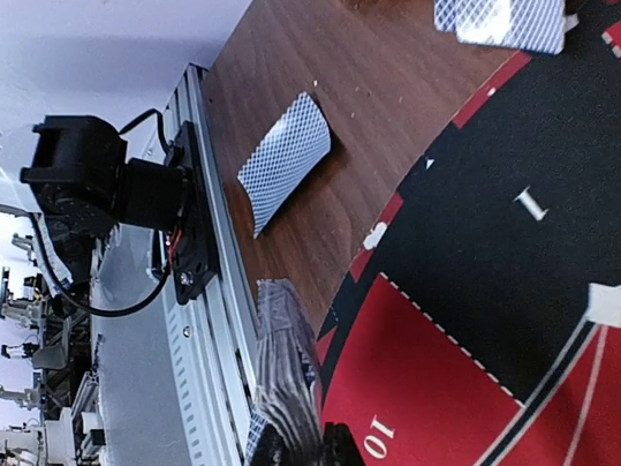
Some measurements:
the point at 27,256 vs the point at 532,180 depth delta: 2831 millimeters
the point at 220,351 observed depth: 280 millimeters
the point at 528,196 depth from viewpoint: 129 millimeters
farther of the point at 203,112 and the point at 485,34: the point at 203,112
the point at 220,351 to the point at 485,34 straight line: 264 millimeters
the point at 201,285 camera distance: 315 millimeters
